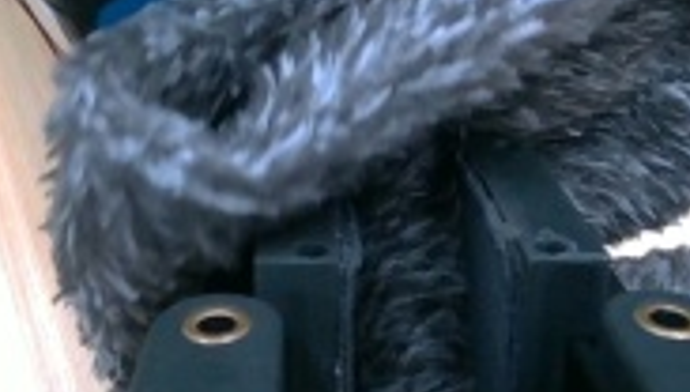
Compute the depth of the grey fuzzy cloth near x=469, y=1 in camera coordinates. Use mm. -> It's roughly 88 millimeters from the lens.
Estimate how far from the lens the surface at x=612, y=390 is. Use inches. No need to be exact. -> Looks like 3 inches.
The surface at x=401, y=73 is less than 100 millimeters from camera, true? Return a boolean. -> True
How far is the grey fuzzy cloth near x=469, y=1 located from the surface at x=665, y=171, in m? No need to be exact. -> Somewhere around 0.05 meters.
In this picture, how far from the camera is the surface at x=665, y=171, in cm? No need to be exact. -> Around 12 centimeters.
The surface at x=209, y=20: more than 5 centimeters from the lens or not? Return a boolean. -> True
